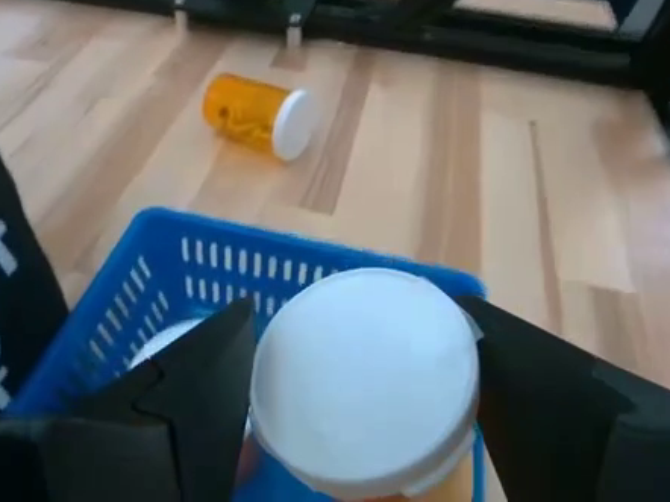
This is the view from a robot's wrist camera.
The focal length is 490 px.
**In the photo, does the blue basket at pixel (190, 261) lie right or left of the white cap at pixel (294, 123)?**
left

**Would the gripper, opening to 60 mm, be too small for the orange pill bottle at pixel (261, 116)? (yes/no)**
no

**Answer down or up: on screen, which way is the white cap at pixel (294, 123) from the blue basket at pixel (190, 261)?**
up

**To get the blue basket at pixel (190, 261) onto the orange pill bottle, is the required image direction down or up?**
up

